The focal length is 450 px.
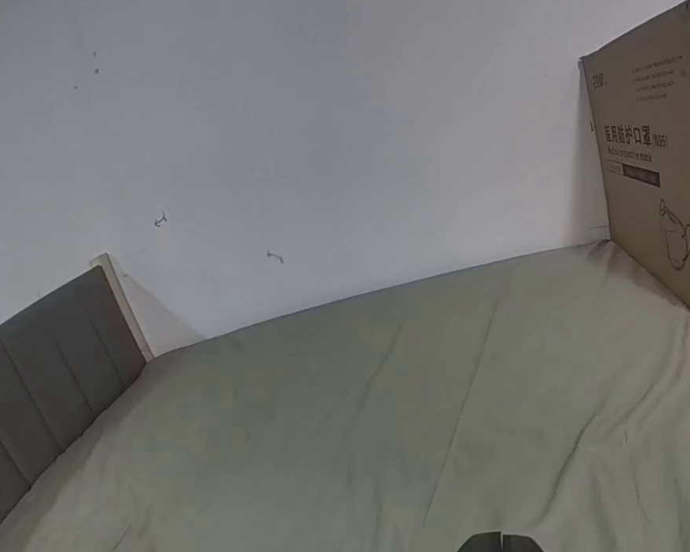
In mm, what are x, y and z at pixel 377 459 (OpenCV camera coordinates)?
(32, 224, 524)

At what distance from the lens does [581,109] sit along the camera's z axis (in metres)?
0.989

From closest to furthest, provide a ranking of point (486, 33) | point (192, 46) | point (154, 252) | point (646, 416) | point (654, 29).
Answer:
point (646, 416), point (654, 29), point (486, 33), point (192, 46), point (154, 252)

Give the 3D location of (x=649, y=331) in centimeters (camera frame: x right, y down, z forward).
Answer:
(45.6, 7.4, 56.3)

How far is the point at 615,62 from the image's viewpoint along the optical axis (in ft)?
2.397

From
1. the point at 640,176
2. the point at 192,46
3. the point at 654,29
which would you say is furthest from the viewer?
the point at 192,46

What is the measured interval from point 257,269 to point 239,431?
662 millimetres

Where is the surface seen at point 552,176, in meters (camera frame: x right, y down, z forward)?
(0.518, -0.274, 1.060)

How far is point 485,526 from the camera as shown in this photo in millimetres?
360

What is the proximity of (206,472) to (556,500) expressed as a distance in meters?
0.523

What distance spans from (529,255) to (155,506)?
1.004m

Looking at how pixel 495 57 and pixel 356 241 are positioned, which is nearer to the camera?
pixel 495 57

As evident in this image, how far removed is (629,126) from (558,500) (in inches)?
29.47

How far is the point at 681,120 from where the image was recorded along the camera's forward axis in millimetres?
511

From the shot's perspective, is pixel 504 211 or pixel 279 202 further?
pixel 279 202

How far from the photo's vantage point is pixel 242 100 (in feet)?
3.923

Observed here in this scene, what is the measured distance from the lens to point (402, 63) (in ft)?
3.516

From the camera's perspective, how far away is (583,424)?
1.425ft

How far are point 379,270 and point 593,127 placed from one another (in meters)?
0.690

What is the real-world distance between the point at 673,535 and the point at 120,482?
2.803 feet

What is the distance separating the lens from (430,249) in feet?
3.922

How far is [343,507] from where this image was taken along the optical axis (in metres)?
0.464

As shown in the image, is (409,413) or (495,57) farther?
(495,57)
